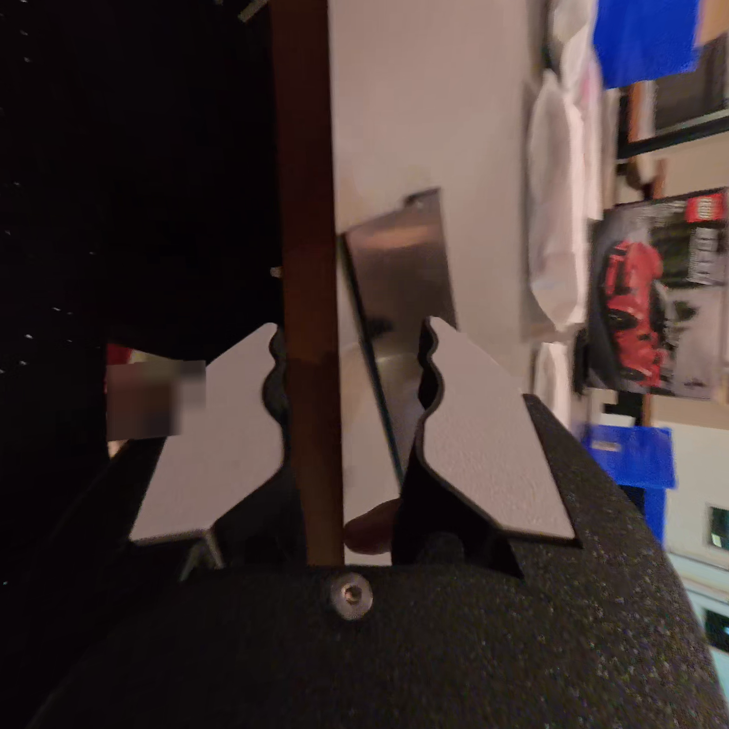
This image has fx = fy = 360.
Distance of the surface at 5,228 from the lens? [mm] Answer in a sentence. The surface at 5,228 sits about 91 millimeters away.
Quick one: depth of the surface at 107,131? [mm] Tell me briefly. About 123 millimeters.
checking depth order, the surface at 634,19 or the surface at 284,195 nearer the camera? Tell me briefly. the surface at 284,195
